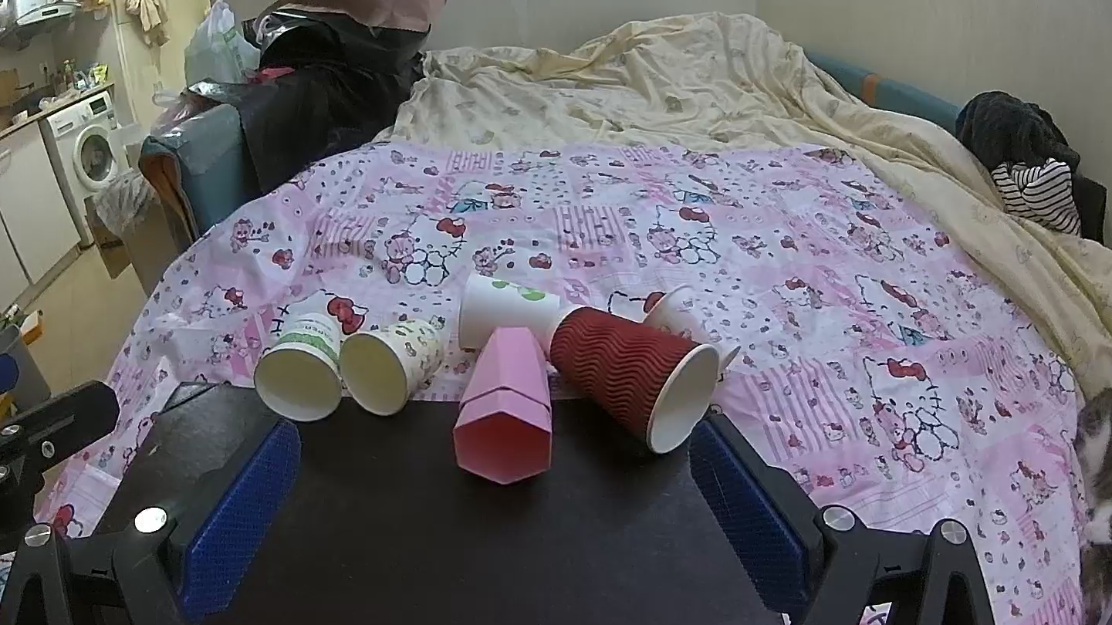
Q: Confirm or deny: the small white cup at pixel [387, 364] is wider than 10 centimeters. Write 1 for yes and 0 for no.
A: 0
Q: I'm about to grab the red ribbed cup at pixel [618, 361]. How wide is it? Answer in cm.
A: roughly 6.5 centimeters
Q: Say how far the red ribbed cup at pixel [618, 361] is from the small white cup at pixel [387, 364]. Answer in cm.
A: roughly 17.1 centimeters
